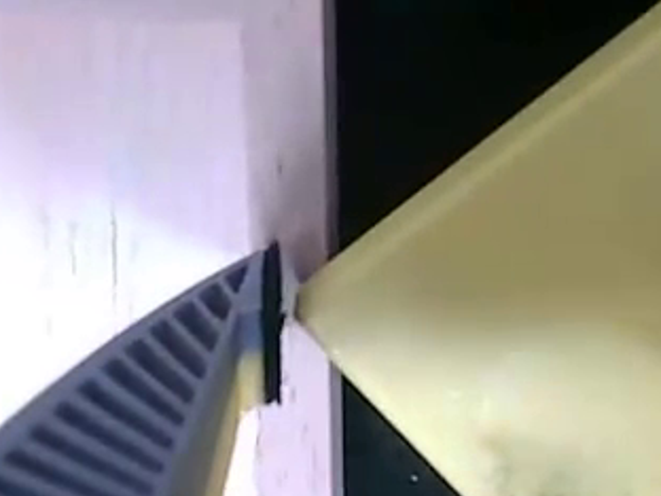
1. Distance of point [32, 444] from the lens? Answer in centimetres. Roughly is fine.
I'd estimate 9 centimetres.
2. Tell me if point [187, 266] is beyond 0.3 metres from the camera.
No
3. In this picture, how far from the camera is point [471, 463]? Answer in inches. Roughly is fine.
Around 5 inches.
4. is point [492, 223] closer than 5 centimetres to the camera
No
